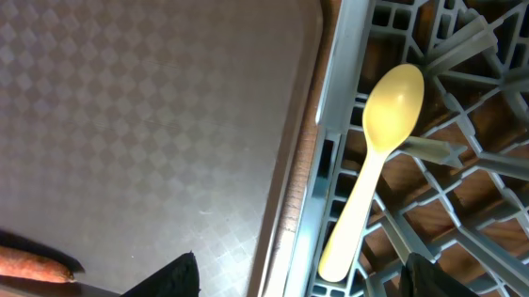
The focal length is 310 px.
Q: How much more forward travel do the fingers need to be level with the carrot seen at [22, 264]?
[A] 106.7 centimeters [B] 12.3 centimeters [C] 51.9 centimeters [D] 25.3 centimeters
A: [B]
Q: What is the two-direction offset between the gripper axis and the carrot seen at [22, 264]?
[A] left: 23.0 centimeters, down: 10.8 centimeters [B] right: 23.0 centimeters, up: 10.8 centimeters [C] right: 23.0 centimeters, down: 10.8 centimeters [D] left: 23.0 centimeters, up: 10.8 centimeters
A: [A]
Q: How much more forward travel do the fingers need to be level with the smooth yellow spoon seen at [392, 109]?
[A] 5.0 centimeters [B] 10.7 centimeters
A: [B]
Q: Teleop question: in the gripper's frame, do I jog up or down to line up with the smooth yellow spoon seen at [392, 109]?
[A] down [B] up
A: [B]
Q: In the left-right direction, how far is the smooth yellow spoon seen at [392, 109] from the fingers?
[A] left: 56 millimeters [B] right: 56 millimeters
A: [B]
